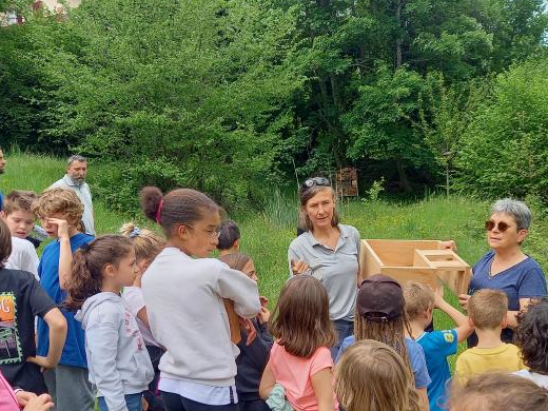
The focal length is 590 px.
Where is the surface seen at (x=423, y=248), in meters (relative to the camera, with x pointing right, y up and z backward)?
(1.42, -0.41, -5.60)

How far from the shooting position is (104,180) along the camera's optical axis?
13782 millimetres

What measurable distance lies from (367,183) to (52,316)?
950 inches

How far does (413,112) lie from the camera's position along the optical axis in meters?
23.8

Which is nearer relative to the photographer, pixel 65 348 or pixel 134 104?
pixel 65 348

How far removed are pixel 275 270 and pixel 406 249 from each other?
11.3 feet

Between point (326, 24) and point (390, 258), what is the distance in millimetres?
20242

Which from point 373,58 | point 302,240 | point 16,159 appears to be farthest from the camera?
point 373,58

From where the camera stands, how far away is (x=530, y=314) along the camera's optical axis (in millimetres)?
2798

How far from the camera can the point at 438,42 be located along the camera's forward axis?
73.5ft

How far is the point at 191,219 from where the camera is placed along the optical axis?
281 cm

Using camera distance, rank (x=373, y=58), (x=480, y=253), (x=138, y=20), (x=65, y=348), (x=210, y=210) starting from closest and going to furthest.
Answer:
(x=210, y=210) → (x=65, y=348) → (x=480, y=253) → (x=138, y=20) → (x=373, y=58)

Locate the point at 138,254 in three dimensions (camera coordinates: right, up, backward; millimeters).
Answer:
(-891, -325, -3902)

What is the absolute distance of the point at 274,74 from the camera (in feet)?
53.5

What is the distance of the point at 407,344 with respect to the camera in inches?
116

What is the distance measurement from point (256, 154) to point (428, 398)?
43.0 feet

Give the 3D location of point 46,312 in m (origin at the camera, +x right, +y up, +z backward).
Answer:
(-1.20, -0.56, -3.11)

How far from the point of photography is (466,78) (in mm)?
23517

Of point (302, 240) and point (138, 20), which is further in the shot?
point (138, 20)

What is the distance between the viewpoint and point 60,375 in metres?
3.76

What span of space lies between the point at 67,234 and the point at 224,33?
12.0 m

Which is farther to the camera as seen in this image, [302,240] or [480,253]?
[480,253]

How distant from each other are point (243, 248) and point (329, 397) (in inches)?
288
